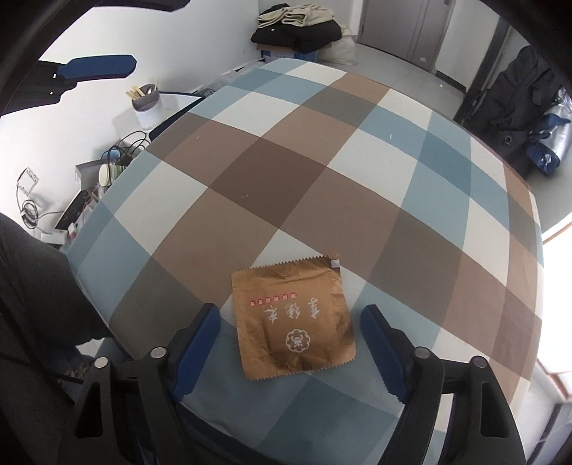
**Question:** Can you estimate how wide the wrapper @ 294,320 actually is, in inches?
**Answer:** 2.5

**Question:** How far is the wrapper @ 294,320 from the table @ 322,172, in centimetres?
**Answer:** 10.5

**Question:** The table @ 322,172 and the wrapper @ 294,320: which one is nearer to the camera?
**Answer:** wrapper

